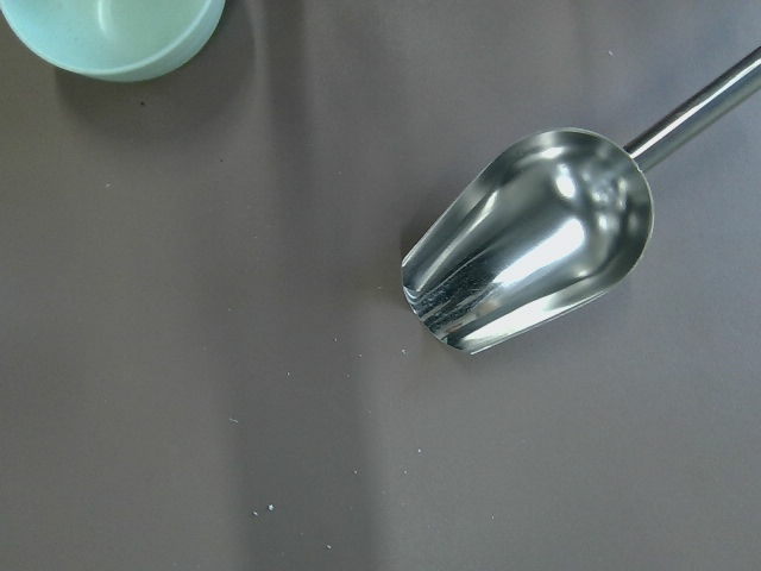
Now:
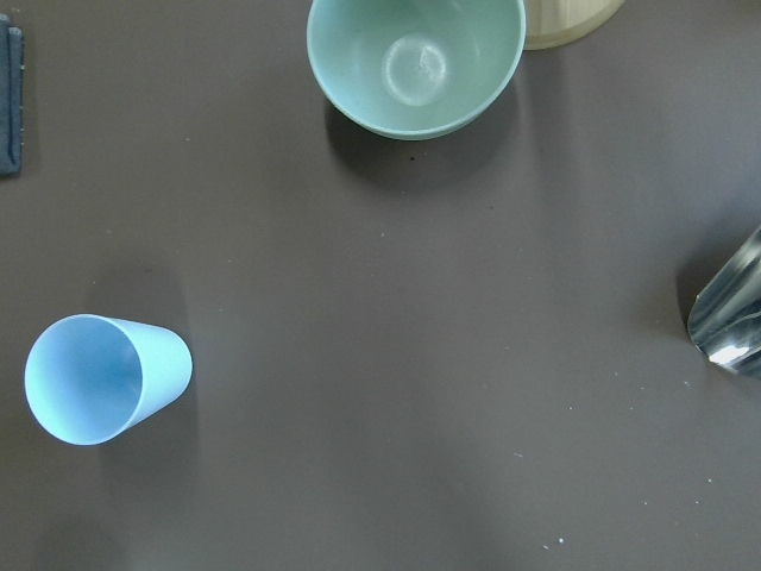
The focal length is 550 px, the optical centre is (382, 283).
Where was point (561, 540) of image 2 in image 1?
[271, 507]
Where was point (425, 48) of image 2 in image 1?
out of view
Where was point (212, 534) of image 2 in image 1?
out of view
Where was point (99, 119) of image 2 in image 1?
out of view
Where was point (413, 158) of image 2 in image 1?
[143, 103]
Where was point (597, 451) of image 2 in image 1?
[312, 418]
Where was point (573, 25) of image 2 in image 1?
out of view
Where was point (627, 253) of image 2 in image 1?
[354, 215]
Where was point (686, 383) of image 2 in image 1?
[404, 351]
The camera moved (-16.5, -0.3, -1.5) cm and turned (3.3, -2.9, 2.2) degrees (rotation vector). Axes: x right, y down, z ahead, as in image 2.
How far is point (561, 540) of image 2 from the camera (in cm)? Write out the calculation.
In image 1: (271, 507)
Lens distortion: small
With the camera's turn undone = (271, 507) rotated by (-3.3, 2.9, -2.2) degrees = (307, 546)
Parallax in x = 307 - 561 = -254 px
Pixels from centre = 307 - 382 = -75 px
Depth = (focal length * move right - pixels from centre * move ahead) / parallax = (550 * (-16.5) - (-75) * (-1.5)) / (-254) = (-9075 - 112.5) / (-254) = -9187.5 / (-254) = 36.2 cm
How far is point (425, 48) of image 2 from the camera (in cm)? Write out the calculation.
In image 1: out of view, so can't triangulate
Depth by eye ≈ 39.0 cm
